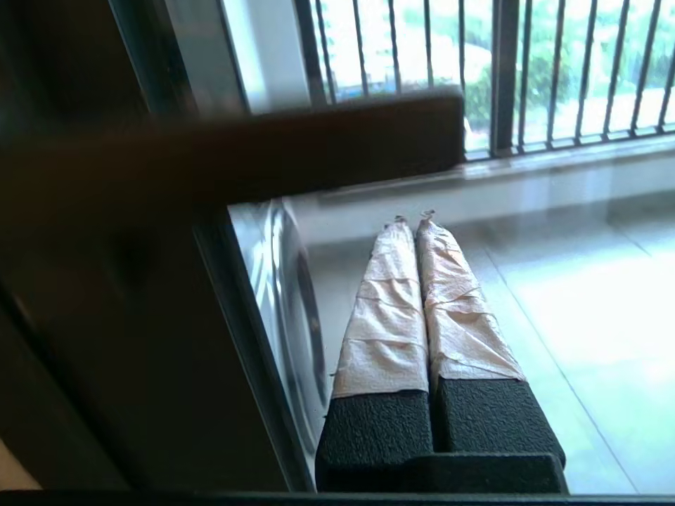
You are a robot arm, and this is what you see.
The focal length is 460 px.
the spot at <659, 203> depth value: 2.09 m
sensor-to-spot at <564, 57> distance: 1.94 m
dist the spot at <473, 191> to the spot at <646, 421>: 1.14 m
the spot at <515, 306> distance from lens: 1.70 m
